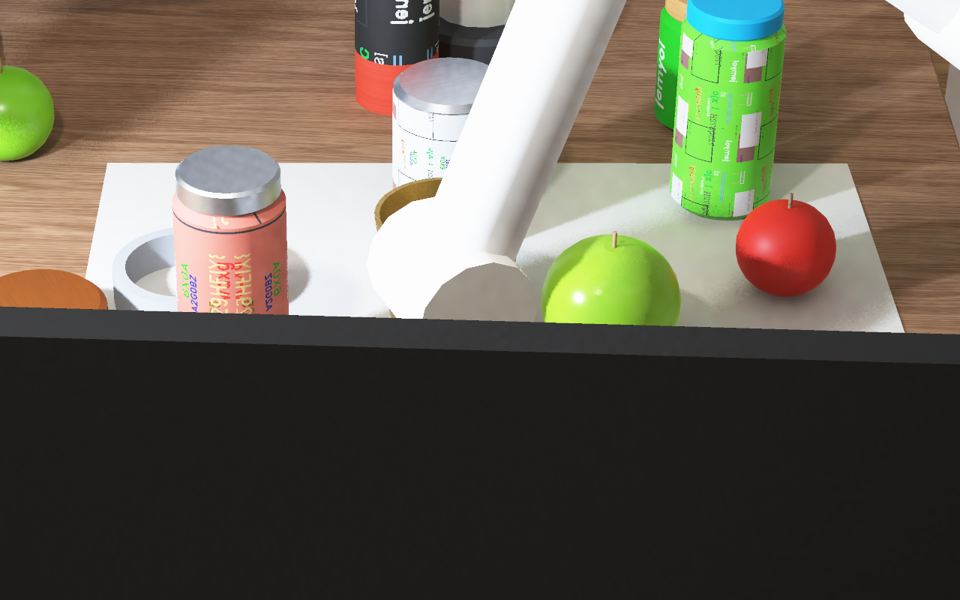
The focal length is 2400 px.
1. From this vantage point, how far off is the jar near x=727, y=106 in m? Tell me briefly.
Roughly 1.55 m from the viewpoint.
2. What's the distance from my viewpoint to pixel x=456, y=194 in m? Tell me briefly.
Pixel x=456, y=194 sits about 1.20 m away.
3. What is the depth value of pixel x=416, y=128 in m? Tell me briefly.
About 1.50 m from the camera.
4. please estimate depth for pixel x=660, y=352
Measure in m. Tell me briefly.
It's 0.87 m away.
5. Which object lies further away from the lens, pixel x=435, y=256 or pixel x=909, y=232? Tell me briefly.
Pixel x=909, y=232 is further.
